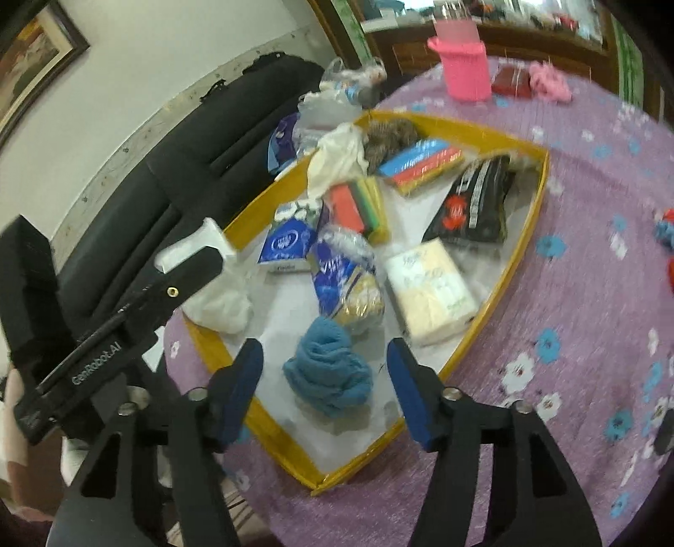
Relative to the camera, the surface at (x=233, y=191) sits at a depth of 96.6 centimeters.
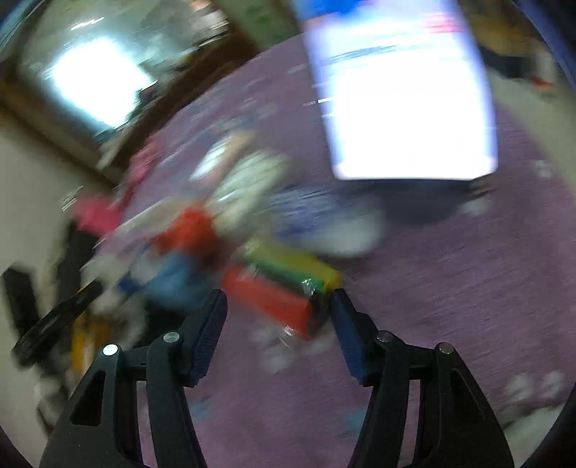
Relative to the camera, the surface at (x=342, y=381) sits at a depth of 10.2 centimeters.
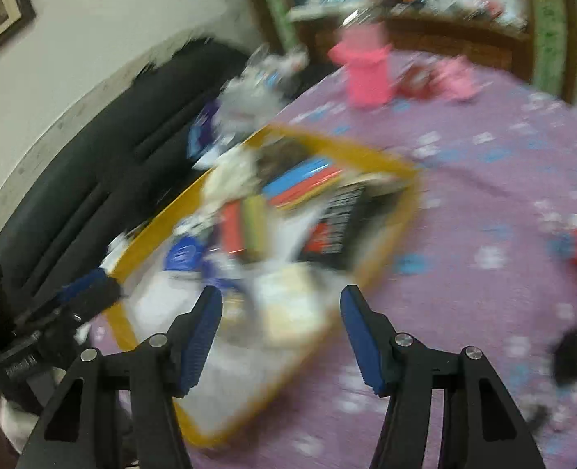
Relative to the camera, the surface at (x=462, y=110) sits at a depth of 31.2 centimeters.
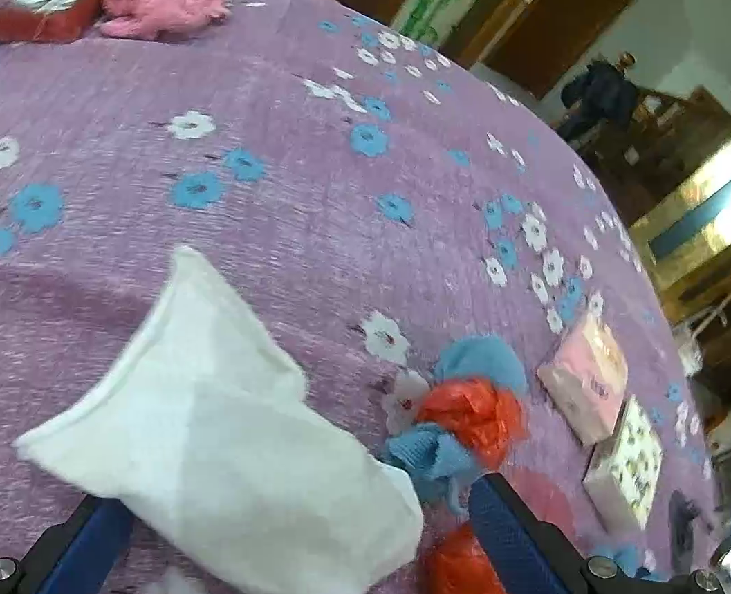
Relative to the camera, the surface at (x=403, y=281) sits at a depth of 17.4 centimeters.
